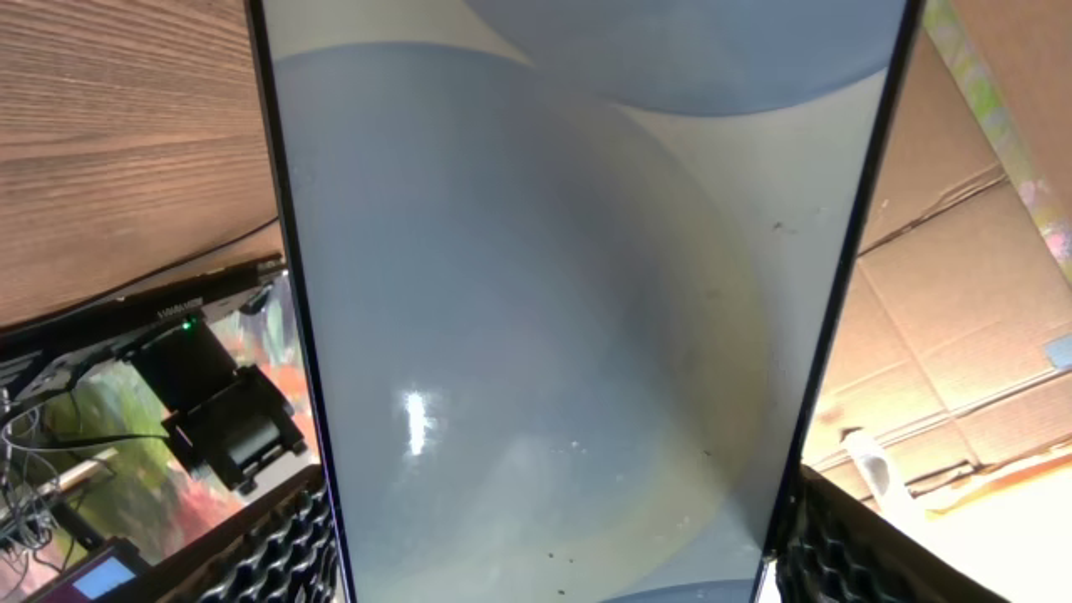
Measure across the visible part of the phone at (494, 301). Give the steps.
Actual size ≈ 7.7 cm
Endpoints: (295, 301), (841, 301)
Size in the image = 841 − 295 = 546 px
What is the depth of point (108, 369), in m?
0.41
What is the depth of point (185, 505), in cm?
134.2
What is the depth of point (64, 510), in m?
1.29
